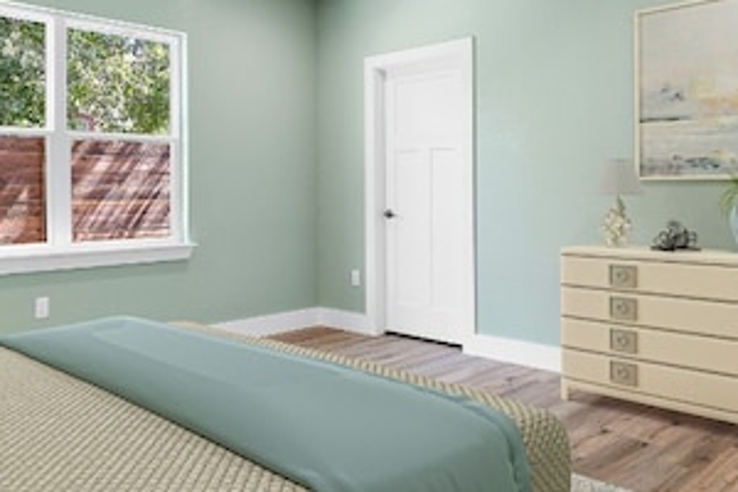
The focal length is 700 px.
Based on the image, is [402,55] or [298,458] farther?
[402,55]

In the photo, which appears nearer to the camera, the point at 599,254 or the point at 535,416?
the point at 535,416

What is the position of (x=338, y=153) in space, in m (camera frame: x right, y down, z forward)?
(-0.26, -0.73, 5.44)

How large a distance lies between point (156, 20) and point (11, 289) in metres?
1.92

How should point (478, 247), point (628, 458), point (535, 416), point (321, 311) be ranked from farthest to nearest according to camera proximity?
point (321, 311) → point (478, 247) → point (628, 458) → point (535, 416)

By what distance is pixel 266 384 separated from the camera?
172 centimetres

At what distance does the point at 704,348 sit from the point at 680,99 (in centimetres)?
129

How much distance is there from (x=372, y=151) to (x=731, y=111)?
7.67ft

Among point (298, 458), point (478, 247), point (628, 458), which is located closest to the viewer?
point (298, 458)

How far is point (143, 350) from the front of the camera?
6.58 ft

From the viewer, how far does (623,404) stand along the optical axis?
3.80 metres

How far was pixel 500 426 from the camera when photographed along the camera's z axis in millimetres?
1612

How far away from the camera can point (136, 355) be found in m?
1.92

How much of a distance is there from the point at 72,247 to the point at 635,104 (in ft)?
10.9

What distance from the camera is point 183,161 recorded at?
4.65 meters

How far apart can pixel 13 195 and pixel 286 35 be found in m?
2.39

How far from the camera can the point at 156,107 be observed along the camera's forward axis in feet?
14.9

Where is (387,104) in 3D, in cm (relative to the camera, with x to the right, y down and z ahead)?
(11, -106, 524)

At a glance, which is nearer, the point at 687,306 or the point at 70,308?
the point at 687,306

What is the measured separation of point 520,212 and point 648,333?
1.17m

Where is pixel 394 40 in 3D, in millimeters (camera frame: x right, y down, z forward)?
(164, -1475, 4994)

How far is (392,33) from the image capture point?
5.01 metres

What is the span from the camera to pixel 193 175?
4.68m
